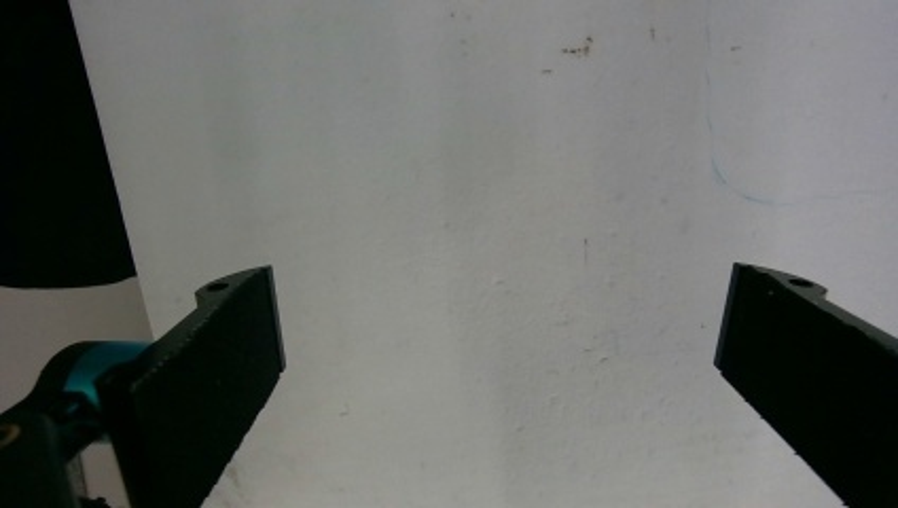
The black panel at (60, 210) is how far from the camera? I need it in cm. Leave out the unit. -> 24.7
